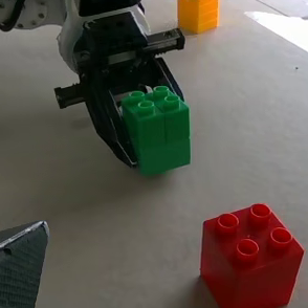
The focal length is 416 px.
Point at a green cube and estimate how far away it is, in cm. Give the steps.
Position in the image: (156, 128)
Edges: (151, 91), (169, 169)
Apparent size = √((169 - 151)² + (169 - 91)²) = 80 px
True size ≈ 4.6 cm
Distance = focal length × true size / apparent size = 416 × 4.6 / 80 = 23.9 cm
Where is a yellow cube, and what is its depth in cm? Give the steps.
Position in the image: (198, 5)
Edges: (177, 6), (219, 6)
Apparent size = 219 - 177 = 42 px
True size ≈ 4.1 cm
Distance = focal length × true size / apparent size = 416 × 4.1 / 42 = 40.6 cm
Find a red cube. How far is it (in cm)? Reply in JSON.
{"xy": [250, 259], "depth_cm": 15.9}
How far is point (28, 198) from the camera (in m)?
0.246
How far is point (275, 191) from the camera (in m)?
0.240
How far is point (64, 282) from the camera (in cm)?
20.1
